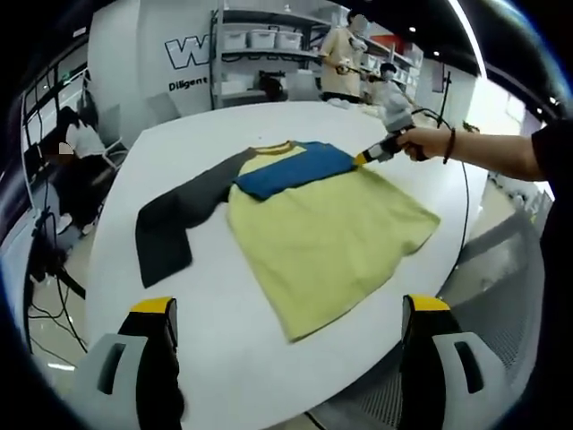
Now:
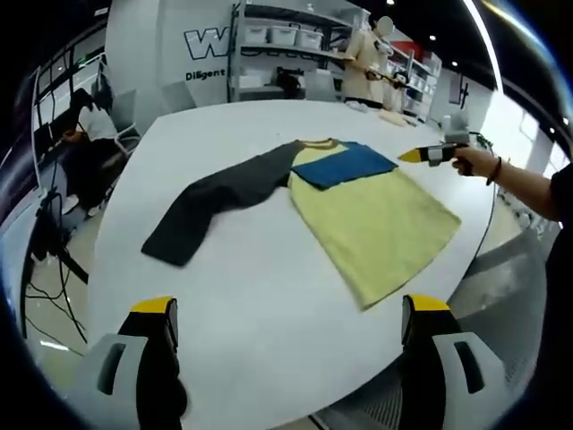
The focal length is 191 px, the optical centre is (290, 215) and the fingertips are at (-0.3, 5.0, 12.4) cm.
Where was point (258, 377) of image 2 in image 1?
[252, 380]
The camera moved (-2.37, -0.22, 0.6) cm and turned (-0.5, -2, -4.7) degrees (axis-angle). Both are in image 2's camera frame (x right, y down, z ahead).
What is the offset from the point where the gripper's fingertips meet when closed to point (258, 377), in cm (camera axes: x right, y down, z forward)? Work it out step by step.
Match in image 1: (252, 380)
Lens distortion: too large to triangulate
Depth by eye ≈ 13.3 cm
Right of the camera ≈ -3.2 cm
Down from the camera ≈ 15.8 cm
From the fingertips = (right, down, depth) − fingertips = (-3.2, 15.8, 13.3) − (-0.3, 5.0, 12.4) = (-2.9, 10.8, 0.9) cm
If I closed now, would that point be between the fingertips? no
